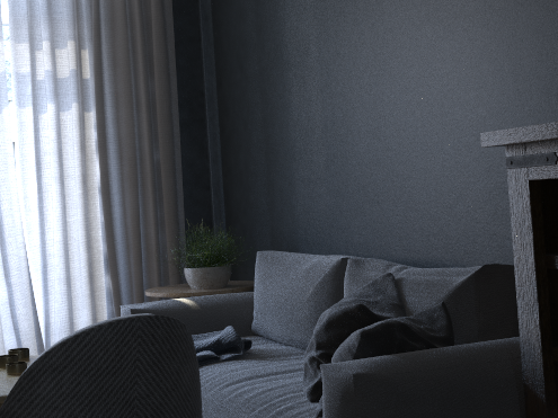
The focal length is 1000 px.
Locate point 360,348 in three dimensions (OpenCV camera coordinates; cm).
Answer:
(22, 38, 274)

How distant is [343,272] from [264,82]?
1.63 m

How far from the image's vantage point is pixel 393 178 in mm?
4011

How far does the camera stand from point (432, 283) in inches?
126

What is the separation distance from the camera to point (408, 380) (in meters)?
2.57

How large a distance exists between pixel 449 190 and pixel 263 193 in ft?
5.77

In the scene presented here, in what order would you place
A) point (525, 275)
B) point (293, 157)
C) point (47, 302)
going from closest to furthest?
point (525, 275), point (293, 157), point (47, 302)

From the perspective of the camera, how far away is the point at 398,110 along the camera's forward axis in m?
3.94

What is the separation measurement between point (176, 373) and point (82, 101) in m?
3.56

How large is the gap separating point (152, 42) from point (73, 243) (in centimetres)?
124

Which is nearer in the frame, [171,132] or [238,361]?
[238,361]

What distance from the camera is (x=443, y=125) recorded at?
3.66 meters

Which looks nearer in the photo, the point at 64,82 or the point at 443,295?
the point at 443,295

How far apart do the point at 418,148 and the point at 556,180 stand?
1.20m

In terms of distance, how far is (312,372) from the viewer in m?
3.09

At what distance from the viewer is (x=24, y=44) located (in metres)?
5.39

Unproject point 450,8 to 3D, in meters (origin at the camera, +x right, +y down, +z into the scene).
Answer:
(0.61, -0.71, 3.56)

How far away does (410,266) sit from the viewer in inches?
155

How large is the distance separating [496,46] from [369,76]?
2.88 ft

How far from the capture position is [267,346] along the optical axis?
4.20m

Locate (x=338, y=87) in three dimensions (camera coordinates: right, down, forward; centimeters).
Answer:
(26, -54, 440)

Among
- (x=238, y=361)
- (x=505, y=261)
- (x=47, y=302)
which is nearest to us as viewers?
(x=505, y=261)

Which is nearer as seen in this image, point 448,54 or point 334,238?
point 448,54
